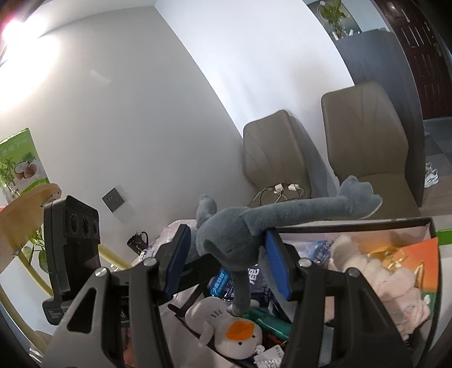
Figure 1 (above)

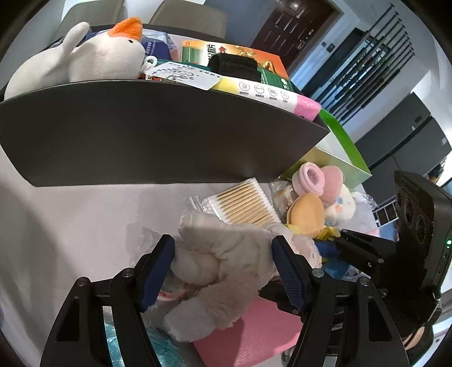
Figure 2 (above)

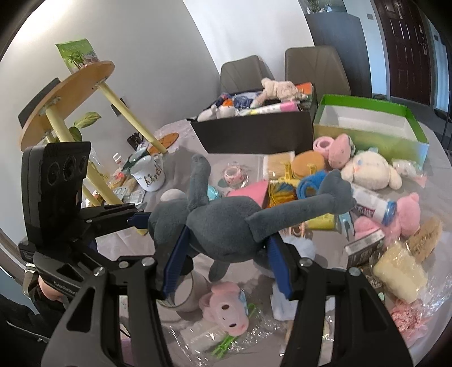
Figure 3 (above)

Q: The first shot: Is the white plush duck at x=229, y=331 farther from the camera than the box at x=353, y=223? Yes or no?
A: No.
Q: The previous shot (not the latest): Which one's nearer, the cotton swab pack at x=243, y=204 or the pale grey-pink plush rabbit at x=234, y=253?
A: It's the pale grey-pink plush rabbit.
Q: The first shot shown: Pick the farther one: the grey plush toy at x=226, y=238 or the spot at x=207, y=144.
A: That's the spot at x=207, y=144.
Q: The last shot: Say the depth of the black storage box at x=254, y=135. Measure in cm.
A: Estimated at 39.1 cm.
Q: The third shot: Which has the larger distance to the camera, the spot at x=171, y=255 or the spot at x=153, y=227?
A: The spot at x=153, y=227 is the farther one.
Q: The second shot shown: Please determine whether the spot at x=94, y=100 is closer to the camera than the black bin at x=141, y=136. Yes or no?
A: Yes.
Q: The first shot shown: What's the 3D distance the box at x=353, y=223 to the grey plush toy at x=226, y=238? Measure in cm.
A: About 19.5 cm, straight-line.
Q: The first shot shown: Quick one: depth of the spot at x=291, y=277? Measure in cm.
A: That's 6.8 cm.
